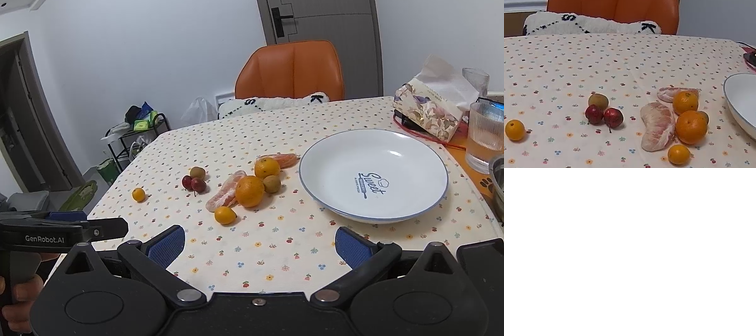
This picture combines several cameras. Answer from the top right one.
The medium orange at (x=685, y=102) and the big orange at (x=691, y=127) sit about 59 millimetres from each other.
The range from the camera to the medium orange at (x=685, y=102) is 360 millimetres.
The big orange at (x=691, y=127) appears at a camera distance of 312 millimetres.
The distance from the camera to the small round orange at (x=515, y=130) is 289 millimetres.
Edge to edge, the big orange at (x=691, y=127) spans 42 millimetres.
